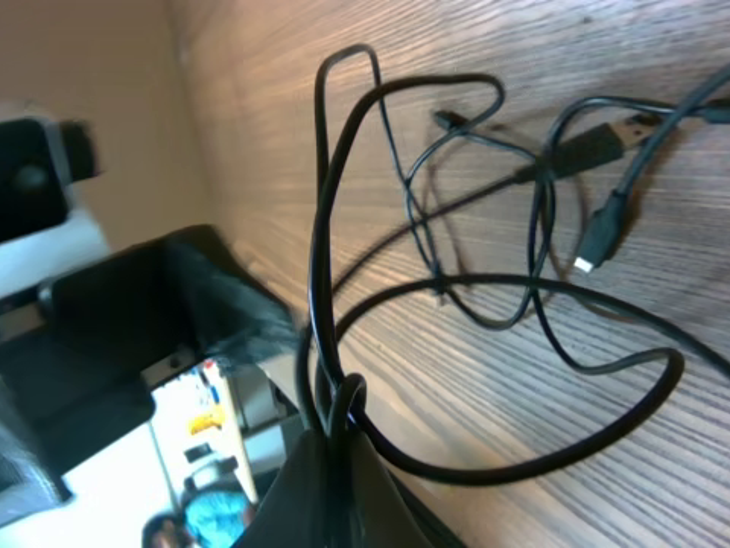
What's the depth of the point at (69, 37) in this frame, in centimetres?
It's roughly 67 cm from the lens.
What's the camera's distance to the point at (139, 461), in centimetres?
About 241 cm from the camera.
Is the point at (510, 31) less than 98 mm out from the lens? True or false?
false
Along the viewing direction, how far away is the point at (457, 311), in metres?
It's roughly 0.31 m from the lens.
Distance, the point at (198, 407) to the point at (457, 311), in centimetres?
I get 216 cm.
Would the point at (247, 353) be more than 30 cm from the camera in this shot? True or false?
false
